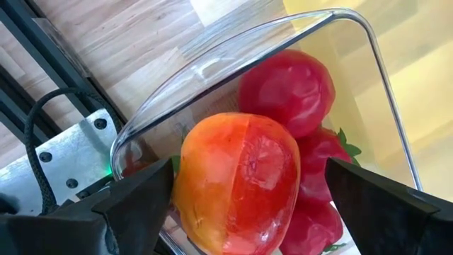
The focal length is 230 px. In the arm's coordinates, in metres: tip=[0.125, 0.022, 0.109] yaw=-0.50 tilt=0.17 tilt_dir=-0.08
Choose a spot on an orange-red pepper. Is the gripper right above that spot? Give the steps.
Orange-red pepper: at (237, 185)
Spot straight below the gripper: (250, 170)
Error right in the picture ≈ -0.009 m
Error up in the picture ≈ 0.003 m
Picture right, in the arm's axes = (cos(yaw), sin(yaw)) = (cos(-0.50), sin(-0.50)) = (0.878, -0.479)
Picture up, in the arm's axes = (-sin(yaw), cos(yaw)) = (0.479, 0.878)
Move = error right × picture right + error up × picture up = -0.009 × (0.878, -0.479) + 0.003 × (0.479, 0.878) = (-0.006, 0.007) m
Goal = tip + move = (0.125, 0.022) + (-0.006, 0.007) = (0.119, 0.029) m
Length of the move = √((-0.006)² + 0.007²) = 0.009 m
Lined up (within 0.02 m)? 0.009 < 0.02, so yes
